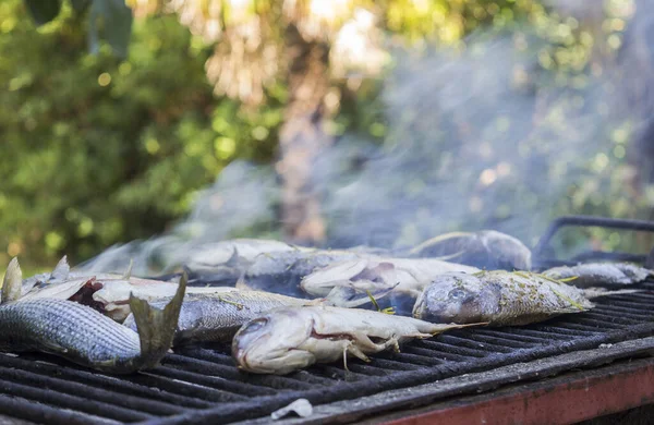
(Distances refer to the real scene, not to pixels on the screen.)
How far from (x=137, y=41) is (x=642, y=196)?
9464mm

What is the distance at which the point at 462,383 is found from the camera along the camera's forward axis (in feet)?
10.4

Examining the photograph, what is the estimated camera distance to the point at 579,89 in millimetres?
13242

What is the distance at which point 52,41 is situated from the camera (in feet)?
57.0

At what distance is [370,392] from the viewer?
3.04 m

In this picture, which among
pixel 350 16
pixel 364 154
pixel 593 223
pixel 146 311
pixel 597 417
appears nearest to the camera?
pixel 146 311

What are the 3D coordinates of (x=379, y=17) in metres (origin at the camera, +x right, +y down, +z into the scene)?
(0.77, -2.82, 12.86)

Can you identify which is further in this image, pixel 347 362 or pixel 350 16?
pixel 350 16

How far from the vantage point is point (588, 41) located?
13.1 metres

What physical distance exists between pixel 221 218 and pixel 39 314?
10.5 metres

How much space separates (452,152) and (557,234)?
2113 millimetres

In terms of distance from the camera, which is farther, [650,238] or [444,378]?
[650,238]

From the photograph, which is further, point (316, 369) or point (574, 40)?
point (574, 40)

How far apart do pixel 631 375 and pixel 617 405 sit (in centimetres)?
14

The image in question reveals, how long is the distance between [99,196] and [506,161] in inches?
324

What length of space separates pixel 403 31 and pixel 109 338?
1114 cm

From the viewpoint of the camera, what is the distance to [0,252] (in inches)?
698

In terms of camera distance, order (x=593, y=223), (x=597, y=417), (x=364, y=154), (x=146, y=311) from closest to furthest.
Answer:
(x=146, y=311) → (x=597, y=417) → (x=593, y=223) → (x=364, y=154)

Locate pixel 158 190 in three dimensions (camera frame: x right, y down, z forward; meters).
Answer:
(-3.09, -0.41, 16.28)

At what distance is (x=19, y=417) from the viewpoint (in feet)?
9.32

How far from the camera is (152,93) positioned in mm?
16641

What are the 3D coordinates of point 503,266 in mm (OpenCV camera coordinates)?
(1085, 333, 5465)

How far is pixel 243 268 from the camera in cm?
537
